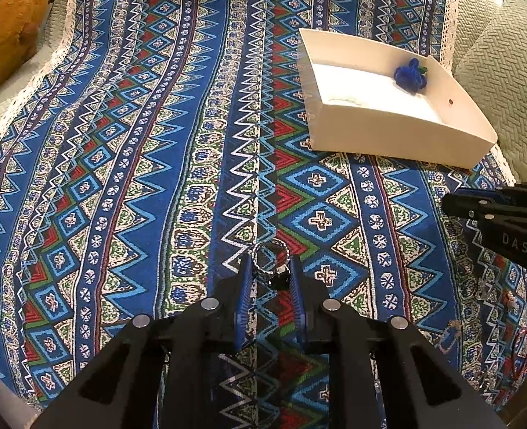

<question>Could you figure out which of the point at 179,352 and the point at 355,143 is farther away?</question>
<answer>the point at 355,143</answer>
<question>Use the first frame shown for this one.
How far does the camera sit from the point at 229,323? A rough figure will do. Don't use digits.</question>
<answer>three inches</answer>
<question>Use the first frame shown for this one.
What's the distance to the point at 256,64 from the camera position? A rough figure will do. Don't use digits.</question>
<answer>nine inches</answer>
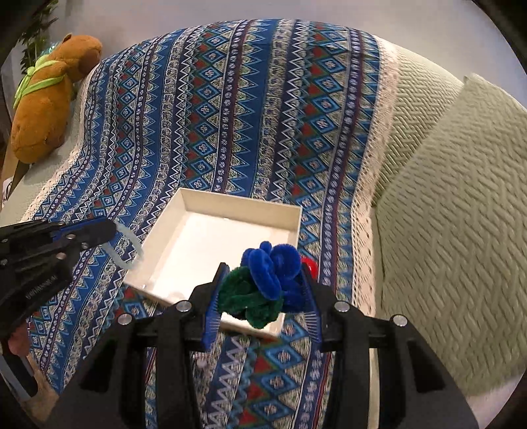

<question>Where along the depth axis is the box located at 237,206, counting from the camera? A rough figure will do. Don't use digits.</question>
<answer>twelve inches</answer>
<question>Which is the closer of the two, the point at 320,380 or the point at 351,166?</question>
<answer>the point at 320,380</answer>
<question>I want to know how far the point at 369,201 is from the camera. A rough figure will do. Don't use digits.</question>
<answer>thirteen inches</answer>
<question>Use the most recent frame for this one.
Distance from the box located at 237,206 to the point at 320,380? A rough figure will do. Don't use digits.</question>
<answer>eleven inches</answer>
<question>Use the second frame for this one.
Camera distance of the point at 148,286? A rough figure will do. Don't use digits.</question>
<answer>ten inches</answer>
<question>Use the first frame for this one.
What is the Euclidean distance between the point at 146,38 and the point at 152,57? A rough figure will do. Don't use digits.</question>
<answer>two inches</answer>
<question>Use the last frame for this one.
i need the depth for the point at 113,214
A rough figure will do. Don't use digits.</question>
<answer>thirteen inches</answer>
